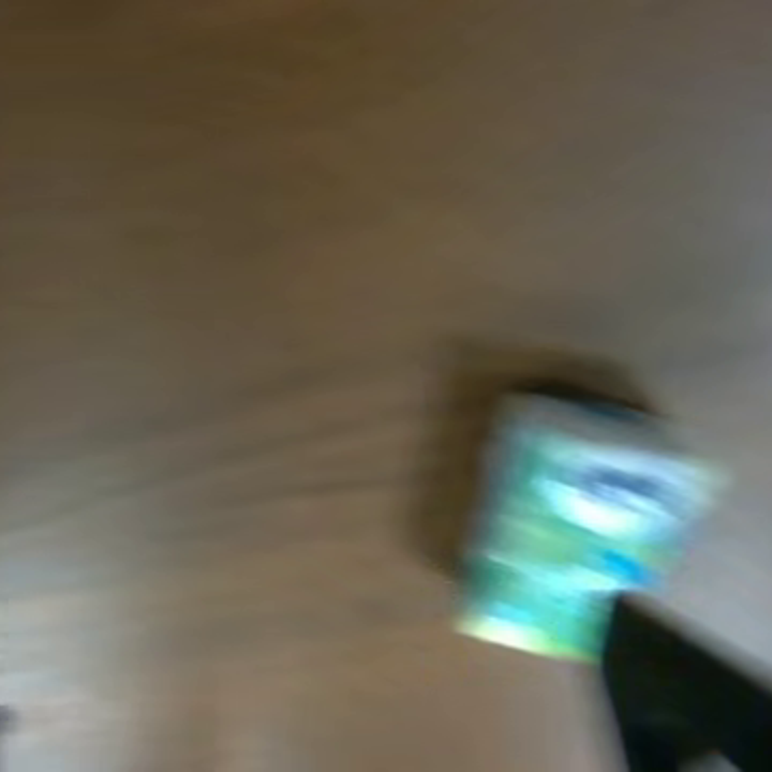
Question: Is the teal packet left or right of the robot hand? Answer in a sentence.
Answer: Pretty sure it's right.

